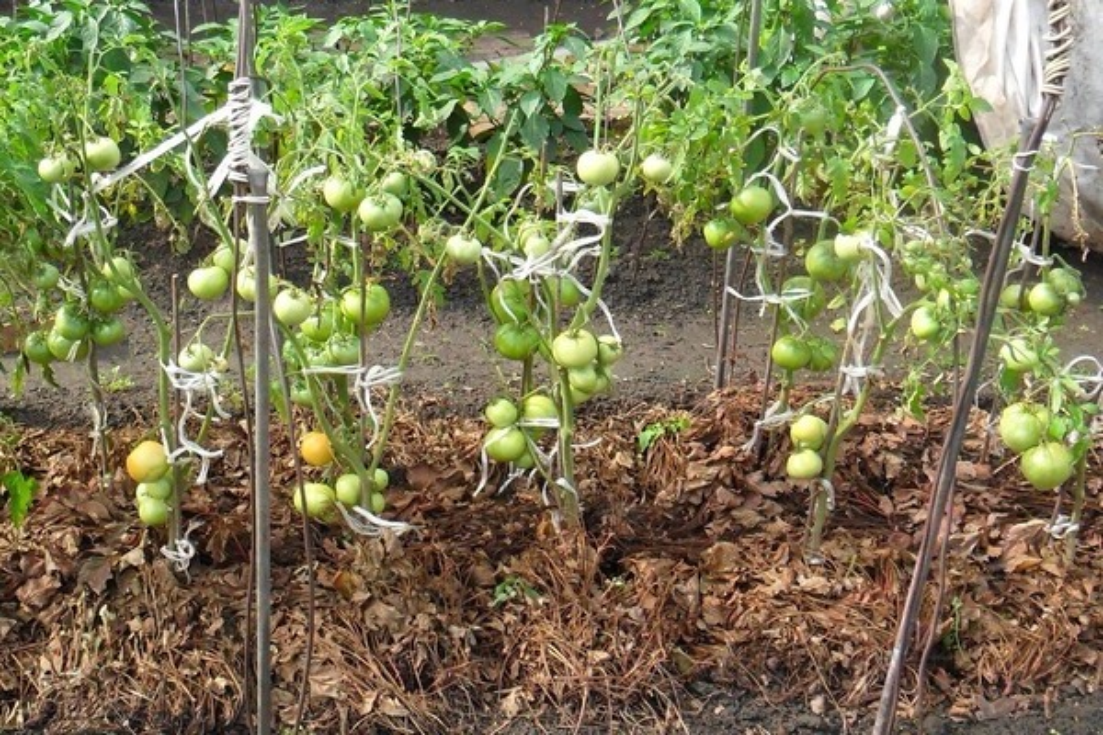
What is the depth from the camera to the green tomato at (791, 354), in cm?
247.3
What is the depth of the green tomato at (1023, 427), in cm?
207.7
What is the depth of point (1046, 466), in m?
2.078
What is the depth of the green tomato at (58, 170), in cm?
208.0
